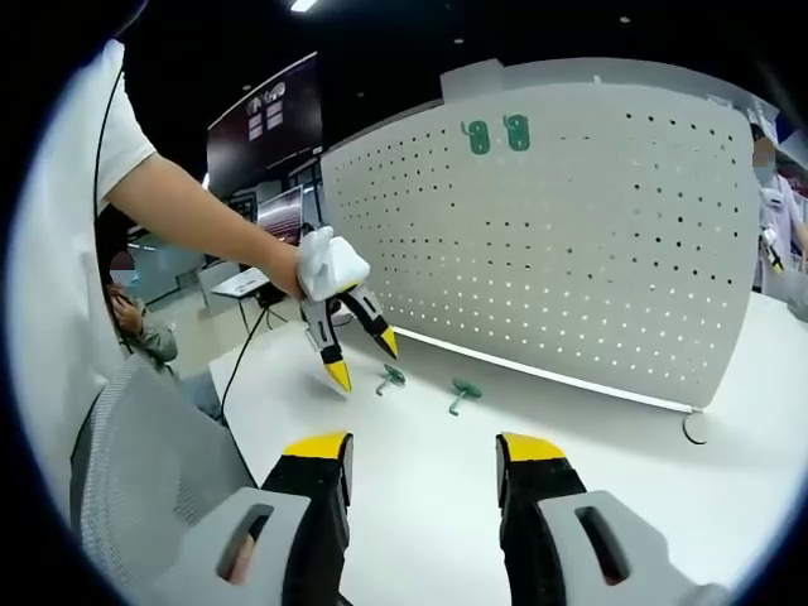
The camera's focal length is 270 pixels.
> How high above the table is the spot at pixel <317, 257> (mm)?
approx. 200 mm
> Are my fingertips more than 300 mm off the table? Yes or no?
no
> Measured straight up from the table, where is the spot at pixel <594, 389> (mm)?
approx. 0 mm
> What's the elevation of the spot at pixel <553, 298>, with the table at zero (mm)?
approx. 119 mm
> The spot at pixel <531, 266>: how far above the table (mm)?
approx. 155 mm
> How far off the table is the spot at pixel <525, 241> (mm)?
approx. 185 mm
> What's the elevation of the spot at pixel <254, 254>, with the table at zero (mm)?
approx. 217 mm
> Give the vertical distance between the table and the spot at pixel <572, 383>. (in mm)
approx. 0 mm
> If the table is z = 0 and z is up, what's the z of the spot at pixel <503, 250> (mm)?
approx. 171 mm
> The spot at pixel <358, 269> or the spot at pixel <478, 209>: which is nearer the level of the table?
the spot at pixel <358, 269>
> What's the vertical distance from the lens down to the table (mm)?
approx. 240 mm
